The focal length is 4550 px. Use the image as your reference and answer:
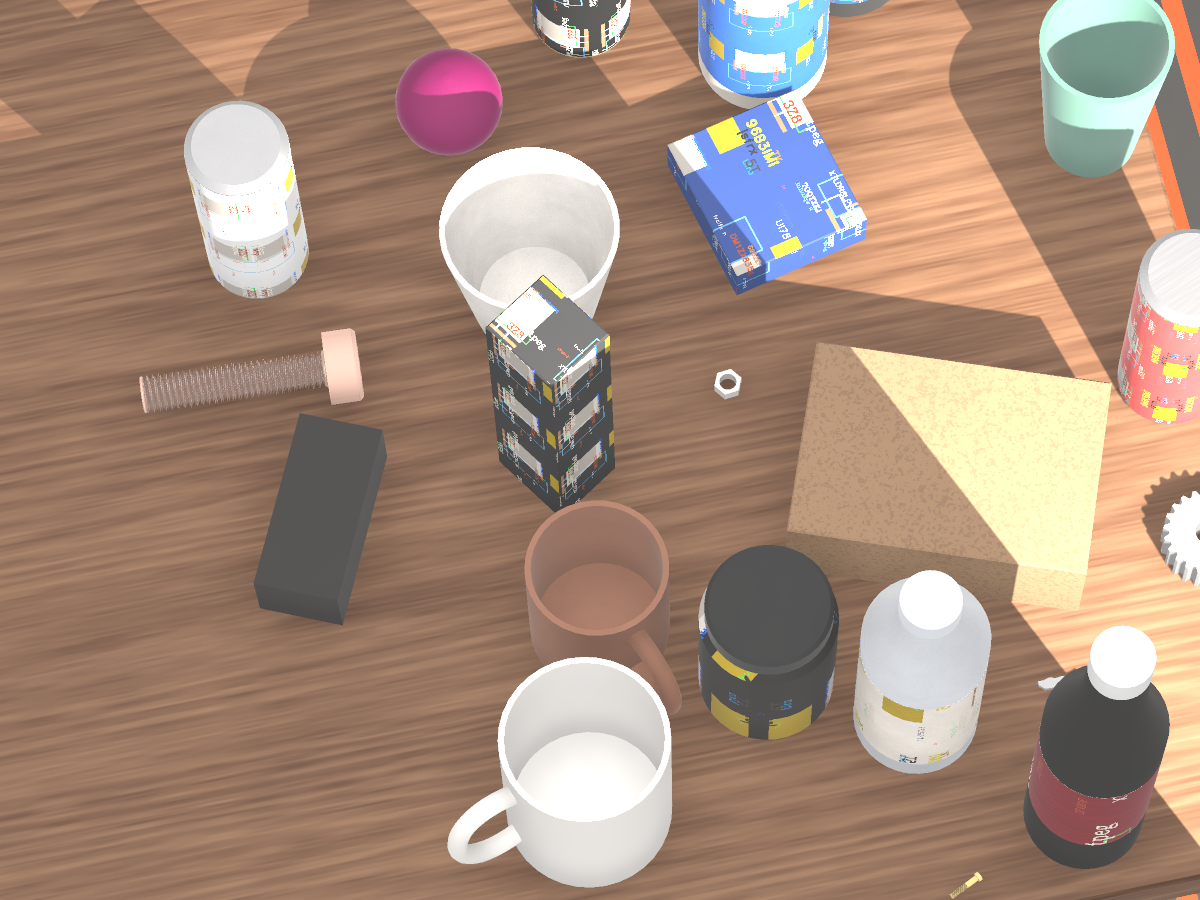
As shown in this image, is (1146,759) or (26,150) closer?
(1146,759)

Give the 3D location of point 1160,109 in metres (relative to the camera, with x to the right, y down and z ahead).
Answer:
(0.405, -0.246, 3.292)

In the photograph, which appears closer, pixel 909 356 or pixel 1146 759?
pixel 1146 759

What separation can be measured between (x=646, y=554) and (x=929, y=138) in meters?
0.298

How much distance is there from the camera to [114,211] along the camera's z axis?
241.7 centimetres

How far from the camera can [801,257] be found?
2385 millimetres

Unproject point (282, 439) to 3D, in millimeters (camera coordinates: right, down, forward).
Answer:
(-165, -5, 2366)

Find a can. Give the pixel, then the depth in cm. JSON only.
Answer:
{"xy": [247, 198], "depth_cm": 228.0}

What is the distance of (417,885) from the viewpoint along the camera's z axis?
89.49 inches

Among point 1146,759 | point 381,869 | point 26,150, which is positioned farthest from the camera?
point 26,150

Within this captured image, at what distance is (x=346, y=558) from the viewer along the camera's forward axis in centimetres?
230.1

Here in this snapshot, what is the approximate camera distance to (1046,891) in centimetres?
226.6

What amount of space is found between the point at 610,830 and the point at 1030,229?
16.90 inches

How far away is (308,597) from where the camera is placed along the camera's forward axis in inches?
90.46

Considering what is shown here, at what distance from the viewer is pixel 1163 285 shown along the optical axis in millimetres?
2242

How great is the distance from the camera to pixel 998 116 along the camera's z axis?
7.966 ft

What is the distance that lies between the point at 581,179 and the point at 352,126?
16.4 cm

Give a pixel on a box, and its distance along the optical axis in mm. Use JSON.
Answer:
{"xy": [766, 192], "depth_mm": 2385}

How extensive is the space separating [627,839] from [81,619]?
319 mm
